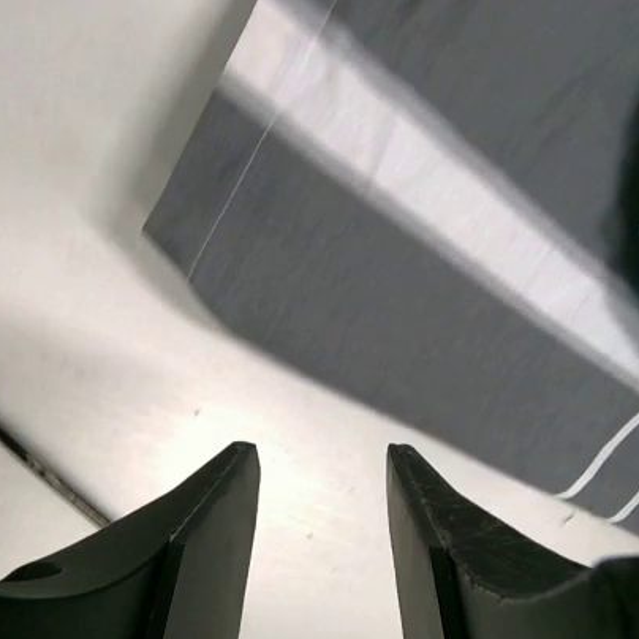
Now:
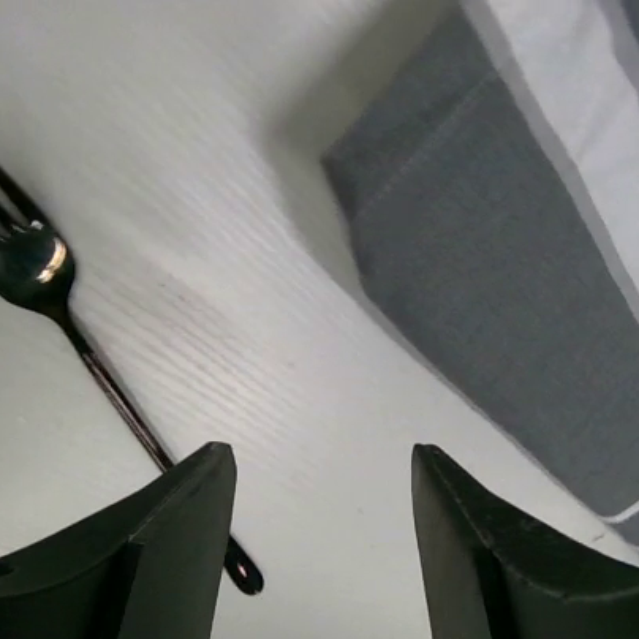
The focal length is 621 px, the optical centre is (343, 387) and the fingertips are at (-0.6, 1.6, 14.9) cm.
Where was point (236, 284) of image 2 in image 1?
[122, 352]
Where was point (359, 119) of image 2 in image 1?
[164, 191]
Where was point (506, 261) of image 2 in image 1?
[345, 276]
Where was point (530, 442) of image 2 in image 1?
[444, 434]
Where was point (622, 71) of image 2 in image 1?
[383, 98]
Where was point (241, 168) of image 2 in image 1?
[94, 254]
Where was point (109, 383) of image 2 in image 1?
[38, 463]
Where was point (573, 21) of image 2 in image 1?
[322, 69]
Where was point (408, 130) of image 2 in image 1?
[209, 190]
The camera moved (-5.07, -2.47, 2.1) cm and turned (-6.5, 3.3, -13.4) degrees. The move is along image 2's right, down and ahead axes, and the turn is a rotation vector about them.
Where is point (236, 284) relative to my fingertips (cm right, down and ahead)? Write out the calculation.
In image 1: (122, 352)
Lens distortion: small
Without the rotation = (122, 352) rotated by (6.5, -3.3, 13.4) degrees = (100, 223)
Disparity in x = 100 - 236 = -136 px
Pixels from centre = 100 - 343 = -243 px
Depth = (focal length * move right - pixels from centre * move ahead) / disparity = (621 * (-5.07) - (-243) * 2.1) / (-136) = (-3148.47 - (-510.3)) / (-136) = -2638.17 / (-136) = 19.4 cm
Right of the camera = (x - centre x) * depth / focal length = (236 - 343) * 19.4 / 621 = -3.3 cm
Down from the camera = (y - centre y) * depth / focal length = (284 - 387) * 19.4 / 621 = -3.2 cm
From the fingertips = (right, down, depth) - fingertips = (-3.3, -3.2, 19.4) - (-0.6, 1.6, 14.9) = (-2.7, -4.8, 4.5) cm
If I closed now, would that point be between the fingertips? no
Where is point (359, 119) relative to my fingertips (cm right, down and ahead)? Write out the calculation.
In image 1: (164, 191)
Lens distortion: small
Without the rotation = (164, 191) rotated by (6.5, -3.3, 13.4) degrees = (178, 63)
Disparity in x = 178 - 359 = -181 px
Pixels from centre = 178 - 343 = -165 px
Depth = (focal length * move right - pixels from centre * move ahead) / disparity = (621 * (-5.07) - (-165) * 2.1) / (-181) = (-3148.47 - (-346.5)) / (-181) = -2801.97 / (-181) = 15.5 cm
Right of the camera = (x - centre x) * depth / focal length = (359 - 343) * 15.5 / 621 = 0.4 cm
Down from the camera = (y - centre y) * depth / focal length = (119 - 387) * 15.5 / 621 = -6.7 cm
From the fingertips = (right, down, depth) - fingertips = (0.4, -6.7, 15.5) - (-0.6, 1.6, 14.9) = (1.0, -8.3, 0.6) cm
If I closed now, would that point be between the fingertips? no
